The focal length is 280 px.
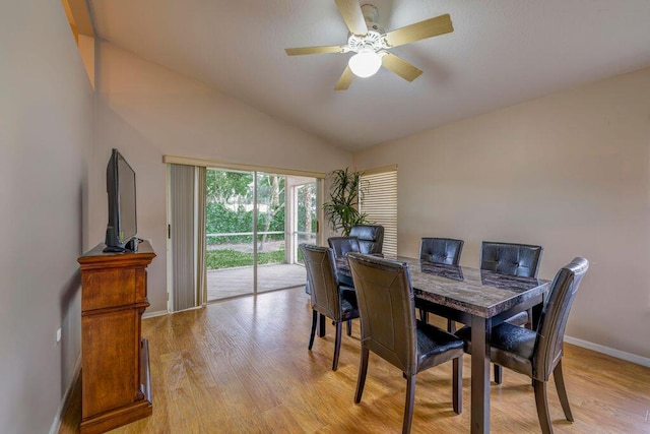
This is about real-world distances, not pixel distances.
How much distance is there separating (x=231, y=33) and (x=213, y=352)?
305cm

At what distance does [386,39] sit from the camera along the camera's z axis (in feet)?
6.44

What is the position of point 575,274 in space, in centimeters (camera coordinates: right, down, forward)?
(126, 29, 142)

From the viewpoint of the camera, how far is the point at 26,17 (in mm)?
1347

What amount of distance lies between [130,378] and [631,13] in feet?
13.3

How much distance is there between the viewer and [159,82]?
3568 millimetres

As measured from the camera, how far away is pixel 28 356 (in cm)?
137

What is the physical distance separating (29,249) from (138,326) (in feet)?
2.44

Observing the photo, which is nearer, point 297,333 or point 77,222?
point 77,222

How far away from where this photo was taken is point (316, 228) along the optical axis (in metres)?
5.15

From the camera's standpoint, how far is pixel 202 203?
12.7 ft

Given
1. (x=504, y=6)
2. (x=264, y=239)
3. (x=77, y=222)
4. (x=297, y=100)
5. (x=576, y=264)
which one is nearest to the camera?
(x=576, y=264)

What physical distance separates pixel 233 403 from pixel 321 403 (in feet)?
2.01

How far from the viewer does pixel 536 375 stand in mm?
1508

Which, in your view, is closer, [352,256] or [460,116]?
[352,256]

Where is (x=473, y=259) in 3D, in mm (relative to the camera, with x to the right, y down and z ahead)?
(1870, 536, 3535)

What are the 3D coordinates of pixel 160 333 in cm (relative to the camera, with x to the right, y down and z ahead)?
(-178, 127, 305)

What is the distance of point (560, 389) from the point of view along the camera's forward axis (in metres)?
1.74

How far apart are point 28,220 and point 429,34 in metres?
2.47

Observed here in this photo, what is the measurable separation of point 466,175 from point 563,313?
243 centimetres

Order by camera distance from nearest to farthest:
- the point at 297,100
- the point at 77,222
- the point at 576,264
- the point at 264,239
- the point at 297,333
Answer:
1. the point at 576,264
2. the point at 77,222
3. the point at 297,333
4. the point at 297,100
5. the point at 264,239

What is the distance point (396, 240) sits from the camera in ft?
15.1

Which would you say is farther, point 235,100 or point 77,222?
point 235,100
